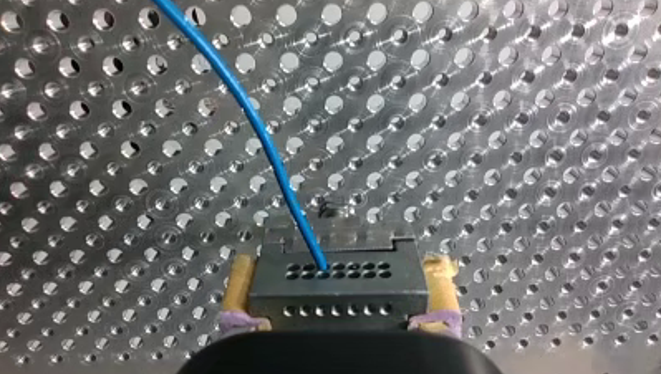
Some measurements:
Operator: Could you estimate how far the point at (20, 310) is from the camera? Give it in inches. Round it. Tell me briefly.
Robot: Relative to the camera, the point at (20, 310) sits at a depth of 11 in.
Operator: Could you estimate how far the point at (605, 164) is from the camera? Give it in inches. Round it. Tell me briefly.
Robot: Relative to the camera, the point at (605, 164) sits at a depth of 10 in.
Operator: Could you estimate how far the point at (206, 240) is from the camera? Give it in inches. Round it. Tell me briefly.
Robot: Relative to the camera, the point at (206, 240) sits at a depth of 11 in.
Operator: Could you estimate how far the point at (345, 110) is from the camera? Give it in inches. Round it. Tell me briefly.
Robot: Relative to the camera, the point at (345, 110) sits at a depth of 9 in.
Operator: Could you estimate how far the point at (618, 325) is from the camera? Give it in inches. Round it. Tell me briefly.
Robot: Relative to the camera, the point at (618, 325) sits at a depth of 12 in.
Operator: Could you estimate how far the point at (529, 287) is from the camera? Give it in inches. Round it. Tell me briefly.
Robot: Relative to the camera, the point at (529, 287) sits at a depth of 11 in.
